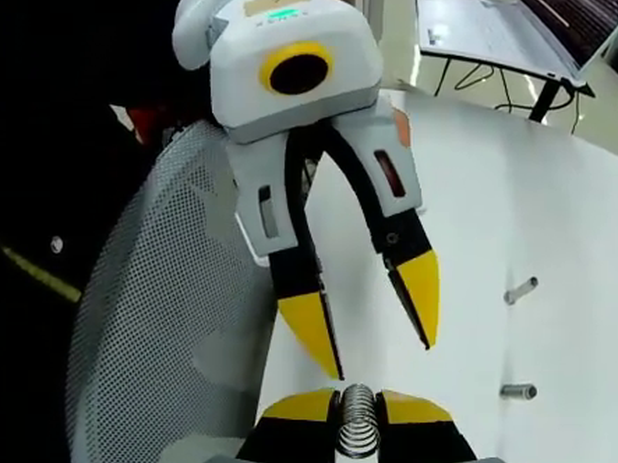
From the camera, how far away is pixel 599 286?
0.251m

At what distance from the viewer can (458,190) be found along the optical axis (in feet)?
1.161

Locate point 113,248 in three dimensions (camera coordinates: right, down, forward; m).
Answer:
(-0.161, 0.009, 0.204)

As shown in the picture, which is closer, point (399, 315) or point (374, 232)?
point (374, 232)

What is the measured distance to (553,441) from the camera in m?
0.178

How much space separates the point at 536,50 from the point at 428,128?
239 mm

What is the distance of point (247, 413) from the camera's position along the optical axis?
0.318m

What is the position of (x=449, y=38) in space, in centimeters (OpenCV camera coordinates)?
(18.8, -29.1, 32.7)

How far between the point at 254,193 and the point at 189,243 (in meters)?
0.151

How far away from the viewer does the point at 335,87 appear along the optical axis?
0.116m

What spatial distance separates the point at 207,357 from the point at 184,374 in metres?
0.032

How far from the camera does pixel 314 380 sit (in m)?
0.271

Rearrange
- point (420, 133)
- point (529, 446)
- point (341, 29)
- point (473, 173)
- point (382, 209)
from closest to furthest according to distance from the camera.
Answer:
1. point (341, 29)
2. point (382, 209)
3. point (529, 446)
4. point (473, 173)
5. point (420, 133)

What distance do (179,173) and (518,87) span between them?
2.505m

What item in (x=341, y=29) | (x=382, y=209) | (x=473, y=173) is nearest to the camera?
(x=341, y=29)

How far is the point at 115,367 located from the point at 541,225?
51.6cm

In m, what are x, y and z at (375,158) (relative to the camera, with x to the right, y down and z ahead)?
(0.031, -0.036, 0.137)

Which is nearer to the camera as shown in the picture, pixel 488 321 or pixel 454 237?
pixel 488 321

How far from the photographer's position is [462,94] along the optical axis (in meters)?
1.606

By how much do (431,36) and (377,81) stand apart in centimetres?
33.2

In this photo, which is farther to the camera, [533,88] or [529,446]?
[533,88]

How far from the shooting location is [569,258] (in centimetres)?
28.0

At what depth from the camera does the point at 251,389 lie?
0.324 m
